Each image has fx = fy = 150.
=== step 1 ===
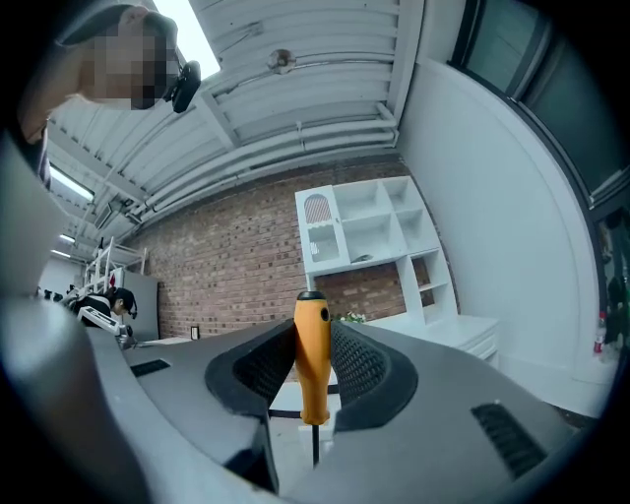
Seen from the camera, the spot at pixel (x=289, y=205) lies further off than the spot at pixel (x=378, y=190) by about 35 cm.
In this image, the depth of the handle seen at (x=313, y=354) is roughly 10 cm.
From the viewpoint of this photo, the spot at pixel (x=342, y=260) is 95 cm away.
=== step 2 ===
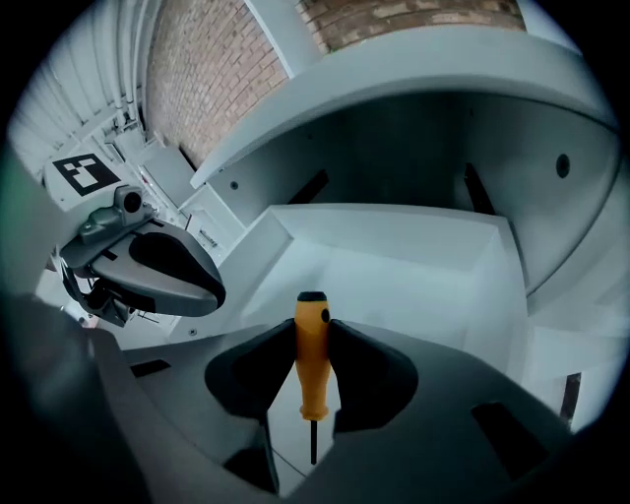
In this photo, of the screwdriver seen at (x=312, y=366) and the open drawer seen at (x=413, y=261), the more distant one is the open drawer.
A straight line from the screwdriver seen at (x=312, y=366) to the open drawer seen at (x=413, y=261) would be 17 cm long.
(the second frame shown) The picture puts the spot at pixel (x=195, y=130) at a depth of 100 cm.
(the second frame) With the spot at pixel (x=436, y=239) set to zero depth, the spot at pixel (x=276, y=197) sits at 17 cm.
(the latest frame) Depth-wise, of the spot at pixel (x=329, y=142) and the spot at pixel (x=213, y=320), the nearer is the spot at pixel (x=213, y=320).
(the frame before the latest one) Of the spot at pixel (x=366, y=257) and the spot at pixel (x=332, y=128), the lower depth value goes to the spot at pixel (x=366, y=257).
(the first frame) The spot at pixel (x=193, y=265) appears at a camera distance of 146 cm.
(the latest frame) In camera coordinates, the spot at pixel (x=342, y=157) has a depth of 45 cm.
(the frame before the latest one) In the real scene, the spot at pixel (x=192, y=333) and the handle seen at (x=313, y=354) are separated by 191 cm, point to point.
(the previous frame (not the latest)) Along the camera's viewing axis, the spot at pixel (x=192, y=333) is 121 cm out.
